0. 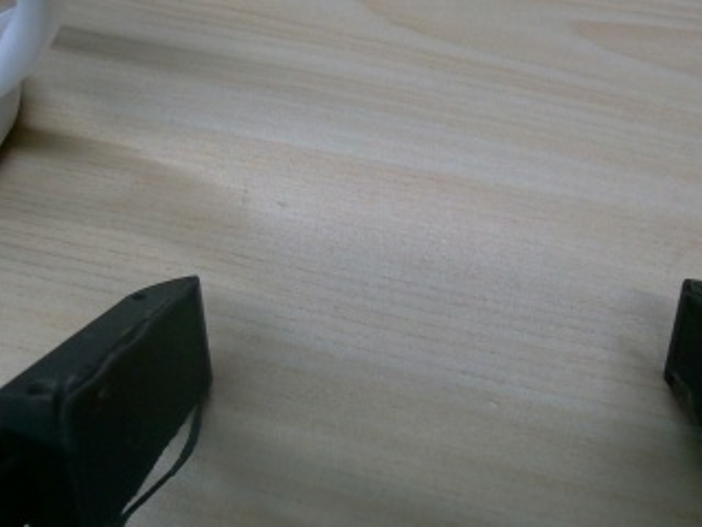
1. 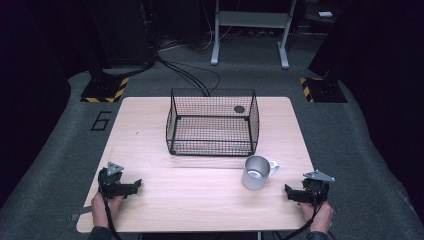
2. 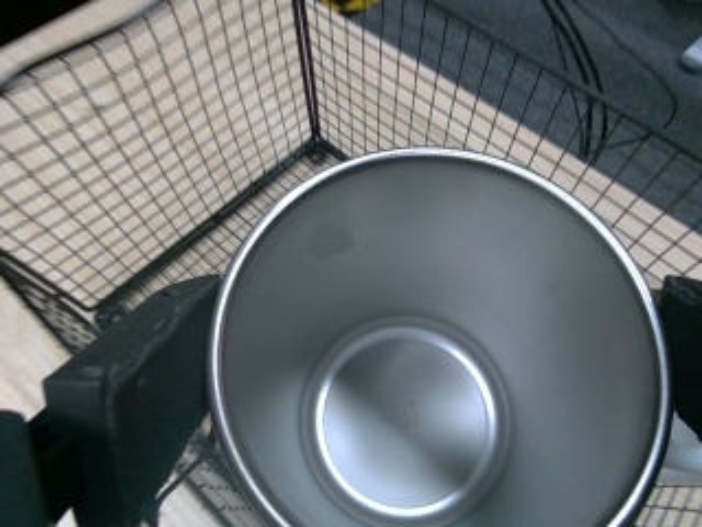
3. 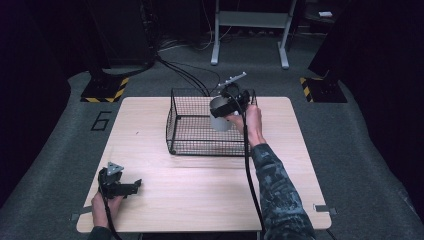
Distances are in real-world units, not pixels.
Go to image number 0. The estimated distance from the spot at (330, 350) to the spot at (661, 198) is 8.8 cm.
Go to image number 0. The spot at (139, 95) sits 13.9 cm from the camera.
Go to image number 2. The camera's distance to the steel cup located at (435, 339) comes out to 11.7 cm.
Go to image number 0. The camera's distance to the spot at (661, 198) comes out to 11.1 cm.
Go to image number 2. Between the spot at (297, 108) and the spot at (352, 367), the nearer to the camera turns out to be the spot at (352, 367).
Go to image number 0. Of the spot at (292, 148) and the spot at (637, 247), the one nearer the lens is the spot at (637, 247).
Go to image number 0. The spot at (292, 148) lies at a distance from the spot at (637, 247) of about 8.8 cm.
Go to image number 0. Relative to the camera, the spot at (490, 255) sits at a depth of 10.7 cm.
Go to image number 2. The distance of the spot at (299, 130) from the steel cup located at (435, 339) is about 30.1 cm.
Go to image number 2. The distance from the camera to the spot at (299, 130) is 38.5 cm.
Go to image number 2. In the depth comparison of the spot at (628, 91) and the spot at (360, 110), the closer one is the spot at (360, 110).
